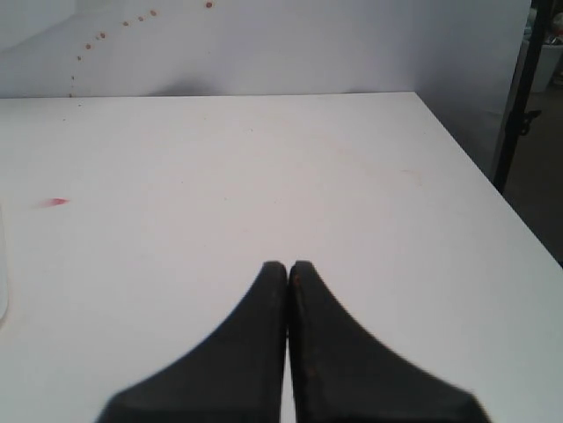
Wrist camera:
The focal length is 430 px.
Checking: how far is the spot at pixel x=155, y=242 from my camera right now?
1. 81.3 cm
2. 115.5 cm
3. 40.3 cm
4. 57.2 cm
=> 3. 40.3 cm
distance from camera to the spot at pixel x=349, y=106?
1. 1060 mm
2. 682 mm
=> 2. 682 mm
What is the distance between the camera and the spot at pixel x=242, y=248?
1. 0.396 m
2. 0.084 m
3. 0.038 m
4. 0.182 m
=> 1. 0.396 m
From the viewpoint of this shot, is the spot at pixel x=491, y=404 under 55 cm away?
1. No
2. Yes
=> 2. Yes
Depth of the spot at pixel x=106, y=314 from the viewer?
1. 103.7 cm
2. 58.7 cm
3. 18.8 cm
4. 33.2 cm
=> 4. 33.2 cm
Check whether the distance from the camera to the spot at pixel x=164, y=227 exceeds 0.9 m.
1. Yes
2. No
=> 2. No
